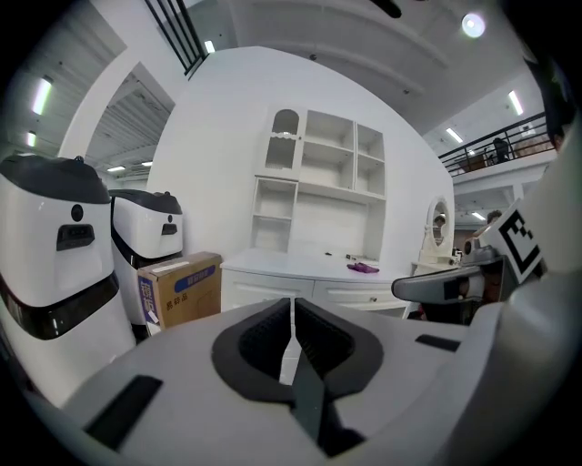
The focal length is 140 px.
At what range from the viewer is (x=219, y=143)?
1042 millimetres

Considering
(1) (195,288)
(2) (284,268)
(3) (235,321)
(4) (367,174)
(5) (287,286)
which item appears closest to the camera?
(3) (235,321)

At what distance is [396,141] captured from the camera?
1166 mm

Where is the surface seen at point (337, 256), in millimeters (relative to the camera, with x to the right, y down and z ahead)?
(396, 203, 1133)

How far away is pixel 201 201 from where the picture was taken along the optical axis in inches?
41.30

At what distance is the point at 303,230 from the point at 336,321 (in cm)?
105.6

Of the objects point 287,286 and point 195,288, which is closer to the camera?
point 287,286

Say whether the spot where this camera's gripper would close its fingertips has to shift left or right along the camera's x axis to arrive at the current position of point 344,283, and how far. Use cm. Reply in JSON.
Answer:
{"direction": "right", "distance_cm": 21.5}

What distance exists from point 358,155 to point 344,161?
153 millimetres

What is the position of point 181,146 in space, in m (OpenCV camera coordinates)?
(-1.102, -0.858, 1.020)

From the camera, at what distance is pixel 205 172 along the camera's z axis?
104.3 cm

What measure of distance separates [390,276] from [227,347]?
828mm

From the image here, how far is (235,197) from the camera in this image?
106.6cm

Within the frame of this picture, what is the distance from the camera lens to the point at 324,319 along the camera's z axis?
0.069 m

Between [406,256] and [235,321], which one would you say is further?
[406,256]

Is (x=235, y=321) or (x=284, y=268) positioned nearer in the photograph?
(x=235, y=321)

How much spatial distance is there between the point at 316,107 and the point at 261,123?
1.885ft

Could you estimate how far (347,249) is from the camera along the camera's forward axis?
1.143 meters

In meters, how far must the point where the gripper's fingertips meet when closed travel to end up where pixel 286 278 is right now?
0.436

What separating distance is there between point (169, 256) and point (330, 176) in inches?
55.38

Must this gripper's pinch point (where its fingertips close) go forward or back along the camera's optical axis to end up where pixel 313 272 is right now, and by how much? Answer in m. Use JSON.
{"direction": "forward", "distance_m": 0.472}

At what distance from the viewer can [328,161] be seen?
1099 millimetres

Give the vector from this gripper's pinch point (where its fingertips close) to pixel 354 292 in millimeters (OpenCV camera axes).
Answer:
(268, 212, 438)

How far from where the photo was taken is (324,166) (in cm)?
111.4

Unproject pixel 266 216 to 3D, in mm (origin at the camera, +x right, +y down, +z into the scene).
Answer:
(-160, -106, 873)

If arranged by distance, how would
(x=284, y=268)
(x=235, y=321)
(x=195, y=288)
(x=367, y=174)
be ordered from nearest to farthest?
(x=235, y=321) < (x=284, y=268) < (x=195, y=288) < (x=367, y=174)

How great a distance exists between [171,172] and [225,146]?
604 mm
